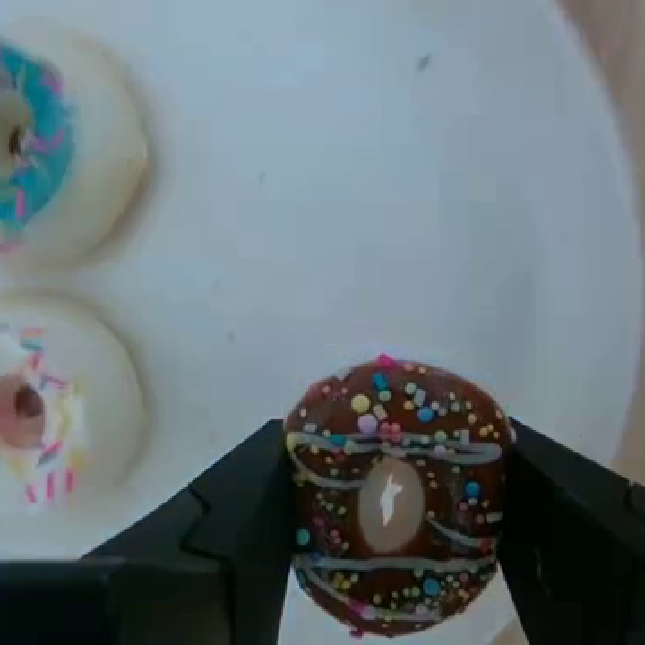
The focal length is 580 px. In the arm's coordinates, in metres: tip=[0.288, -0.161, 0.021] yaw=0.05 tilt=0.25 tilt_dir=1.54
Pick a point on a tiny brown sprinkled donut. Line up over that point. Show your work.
Tiny brown sprinkled donut: pixel (391, 481)
Going straight down, the gripper lands at: (382, 429)
Error right in the picture: about -0.001 m
Error up in the picture: about -0.001 m
Picture right, in the arm's axes = (cos(yaw), sin(yaw)) = (cos(0.05), sin(0.05)) = (0.999, 0.050)
Picture up, in the arm's axes = (-sin(yaw), cos(yaw)) = (-0.050, 0.999)
Move = error right * picture right + error up * picture up = -0.001 * (0.999, 0.050) + (-0.001) * (-0.050, 0.999) = (-0.001, -0.001) m
New position = tip + move = (0.288, -0.161) + (-0.001, -0.001) = (0.287, -0.162) m
Distance to move = sqrt((-0.001)^2 + (-0.001)^2) = 0.001 m
Lined up already (within 0.02 m)? 0.001 < 0.02, so yes
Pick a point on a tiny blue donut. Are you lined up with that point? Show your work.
Tiny blue donut: pixel (2, 144)
Going straight down, the gripper lands at: (382, 429)
Error right in the picture: about -0.075 m
Error up in the picture: about 0.056 m
Picture right, in the arm's axes = (cos(yaw), sin(yaw)) = (cos(0.05), sin(0.05)) = (0.999, 0.050)
Picture up, in the arm's axes = (-sin(yaw), cos(yaw)) = (-0.050, 0.999)
Move = error right * picture right + error up * picture up = -0.075 * (0.999, 0.050) + 0.056 * (-0.050, 0.999) = (-0.078, 0.052) m
New position = tip + move = (0.288, -0.161) + (-0.078, 0.052) = (0.210, -0.109) m
Distance to move = sqrt((-0.078)^2 + 0.052^2) = 0.094 m
Lined up (within 0.02 m)? 0.094 >= 0.02, so no
